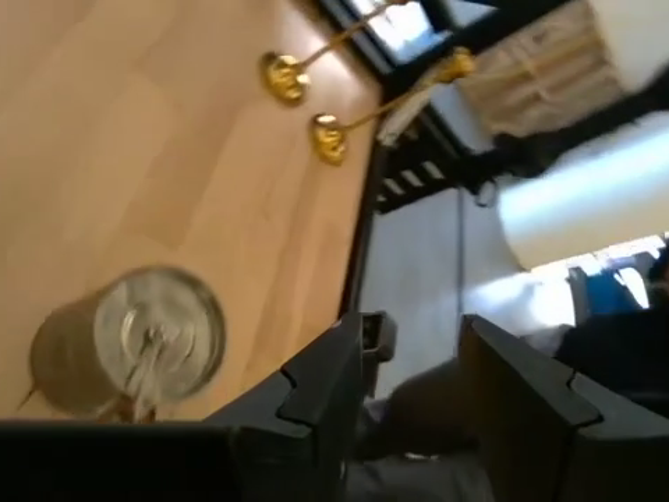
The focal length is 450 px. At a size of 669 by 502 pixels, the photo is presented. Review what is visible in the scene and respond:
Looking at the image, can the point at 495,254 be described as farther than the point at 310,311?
Yes

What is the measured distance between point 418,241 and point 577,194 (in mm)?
1727

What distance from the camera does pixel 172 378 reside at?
24.6 cm

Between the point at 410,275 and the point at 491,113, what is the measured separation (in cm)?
210.6

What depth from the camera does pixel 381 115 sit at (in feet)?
2.254

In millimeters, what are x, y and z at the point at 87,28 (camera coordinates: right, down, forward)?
(-191, -172, 363)

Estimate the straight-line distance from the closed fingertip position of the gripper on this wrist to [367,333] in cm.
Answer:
35.8

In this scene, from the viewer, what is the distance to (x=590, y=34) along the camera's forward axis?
302.9 cm

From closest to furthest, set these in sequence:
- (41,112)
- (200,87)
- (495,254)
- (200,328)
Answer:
(200,328) → (41,112) → (200,87) → (495,254)

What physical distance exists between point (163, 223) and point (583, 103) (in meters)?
3.818

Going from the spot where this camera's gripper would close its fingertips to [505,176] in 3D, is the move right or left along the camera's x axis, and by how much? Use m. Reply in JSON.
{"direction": "right", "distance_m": 0.298}

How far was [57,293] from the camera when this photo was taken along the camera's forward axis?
0.979 ft

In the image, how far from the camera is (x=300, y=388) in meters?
0.068

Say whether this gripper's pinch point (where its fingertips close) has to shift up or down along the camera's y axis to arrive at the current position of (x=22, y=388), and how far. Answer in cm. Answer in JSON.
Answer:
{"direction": "down", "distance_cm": 5.9}

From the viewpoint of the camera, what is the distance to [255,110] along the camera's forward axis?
1.577ft

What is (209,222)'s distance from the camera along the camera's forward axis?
400mm

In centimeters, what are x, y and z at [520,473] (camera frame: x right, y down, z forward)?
(3.1, 3.7, 7.1)

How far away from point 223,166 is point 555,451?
15.95 inches

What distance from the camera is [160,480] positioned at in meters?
0.037

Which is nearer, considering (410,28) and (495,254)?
(410,28)

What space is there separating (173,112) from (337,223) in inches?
8.43

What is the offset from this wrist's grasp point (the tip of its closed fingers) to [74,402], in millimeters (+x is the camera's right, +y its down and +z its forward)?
(-172, 70, 168)

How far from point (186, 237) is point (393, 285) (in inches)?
68.06

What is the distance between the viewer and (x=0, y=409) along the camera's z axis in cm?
26.2

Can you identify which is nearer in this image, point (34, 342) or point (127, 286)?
point (127, 286)

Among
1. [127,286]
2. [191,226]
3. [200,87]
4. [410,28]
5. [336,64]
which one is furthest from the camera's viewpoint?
[410,28]

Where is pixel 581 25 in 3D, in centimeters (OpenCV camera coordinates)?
(172.0, -156.7, 300.5)
